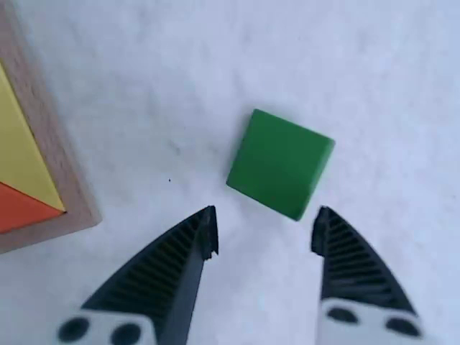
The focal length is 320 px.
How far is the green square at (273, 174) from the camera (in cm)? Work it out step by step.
True size ≈ 3.6 cm
Edges: (261, 203), (295, 124)
Size in pixels = sqrt((295 - 261)^2 + (203 - 124)^2) = 86 px
Depth = focal length * true size / size in pixels = 320 * 3.6 / 86 = 13.4 cm
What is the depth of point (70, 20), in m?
0.136
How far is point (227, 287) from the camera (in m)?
0.161
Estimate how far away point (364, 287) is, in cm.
8.7
